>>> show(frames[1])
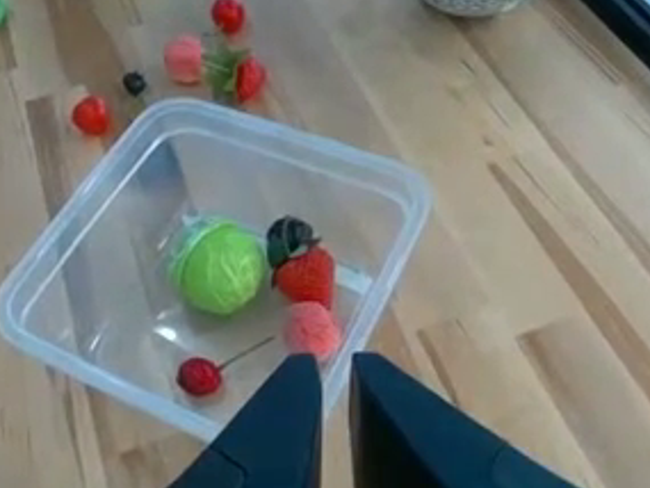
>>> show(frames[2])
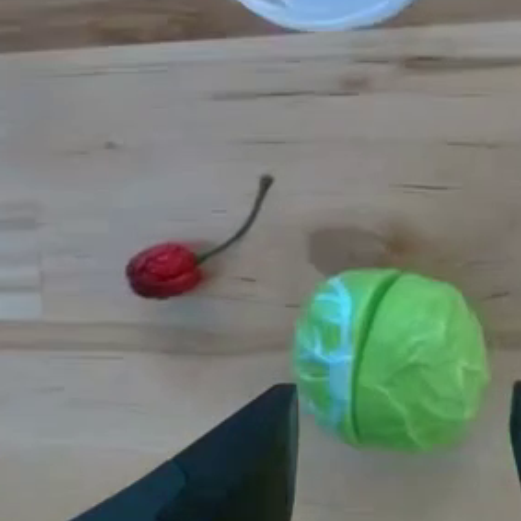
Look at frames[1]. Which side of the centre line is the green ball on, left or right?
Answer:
left
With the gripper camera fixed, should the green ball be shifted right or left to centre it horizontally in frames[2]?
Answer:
left
